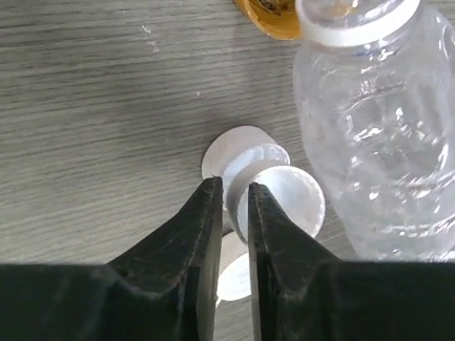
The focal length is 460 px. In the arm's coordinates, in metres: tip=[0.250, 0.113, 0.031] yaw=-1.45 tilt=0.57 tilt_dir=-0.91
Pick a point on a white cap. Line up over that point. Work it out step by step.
White cap: pixel (244, 158)
Going straight down, the gripper lands at: (211, 166)
Error right in the image ≈ 0.011 m
Error up in the image ≈ 0.005 m
Image right, in the arm's axes = (cos(yaw), sin(yaw)) = (cos(-1.45), sin(-1.45)) = (0.121, -0.993)
Image up, in the arm's axes = (-sin(yaw), cos(yaw)) = (0.993, 0.121)
Move = error right * image right + error up * image up = 0.011 * (0.121, -0.993) + 0.005 * (0.993, 0.121) = (0.006, -0.010) m
New position = tip + move = (0.250, 0.113) + (0.006, -0.010) = (0.256, 0.103) m
Length of the move = sqrt(0.006^2 + (-0.010)^2) = 0.012 m
Lined up before moving (within 0.02 m)? 0.012 < 0.02, so yes
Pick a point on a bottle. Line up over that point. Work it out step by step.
Bottle: pixel (386, 90)
Going straight down, the gripper lands at: (211, 166)
Error right in the image ≈ 0.055 m
Error up in the image ≈ 0.028 m
Image right, in the arm's axes = (cos(yaw), sin(yaw)) = (cos(-1.45), sin(-1.45)) = (0.121, -0.993)
Image up, in the arm's axes = (-sin(yaw), cos(yaw)) = (0.993, 0.121)
Move = error right * image right + error up * image up = 0.055 * (0.121, -0.993) + 0.028 * (0.993, 0.121) = (0.034, -0.051) m
New position = tip + move = (0.250, 0.113) + (0.034, -0.051) = (0.284, 0.062) m
Length of the move = sqrt(0.034^2 + (-0.051)^2) = 0.061 m
Lined up before moving (within 0.02 m)? 0.061 >= 0.02, so no
